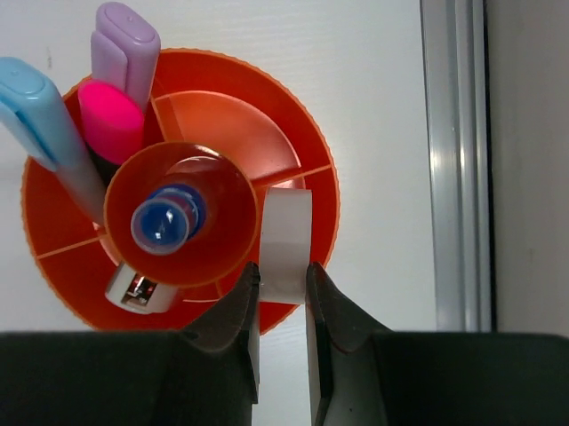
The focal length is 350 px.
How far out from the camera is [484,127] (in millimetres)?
319

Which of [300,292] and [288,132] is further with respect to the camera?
[288,132]

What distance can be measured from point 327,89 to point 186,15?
0.11 meters

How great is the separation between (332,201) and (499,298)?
0.27m

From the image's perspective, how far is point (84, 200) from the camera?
7.08 inches

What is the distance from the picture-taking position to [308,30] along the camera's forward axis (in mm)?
257

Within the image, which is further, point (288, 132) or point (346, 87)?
point (346, 87)

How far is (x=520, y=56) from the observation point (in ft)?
0.97

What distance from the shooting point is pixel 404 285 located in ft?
0.97

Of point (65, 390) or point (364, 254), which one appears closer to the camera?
point (65, 390)

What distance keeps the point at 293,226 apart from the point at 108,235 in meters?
0.07

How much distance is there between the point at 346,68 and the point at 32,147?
0.21 meters

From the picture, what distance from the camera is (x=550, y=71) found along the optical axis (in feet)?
0.89

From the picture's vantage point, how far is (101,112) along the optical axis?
129 millimetres

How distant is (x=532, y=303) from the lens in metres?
0.32

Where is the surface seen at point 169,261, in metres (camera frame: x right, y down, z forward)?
(-0.052, 0.020, 0.151)

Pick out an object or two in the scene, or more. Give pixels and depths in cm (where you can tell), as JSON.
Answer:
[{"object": "tape ring", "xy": [284, 235]}, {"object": "blue-capped bottle", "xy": [167, 220], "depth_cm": 10.4}, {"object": "orange tub", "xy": [233, 124], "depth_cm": 23.2}]

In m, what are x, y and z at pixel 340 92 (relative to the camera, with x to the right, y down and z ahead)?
(0.039, -0.094, 0.266)
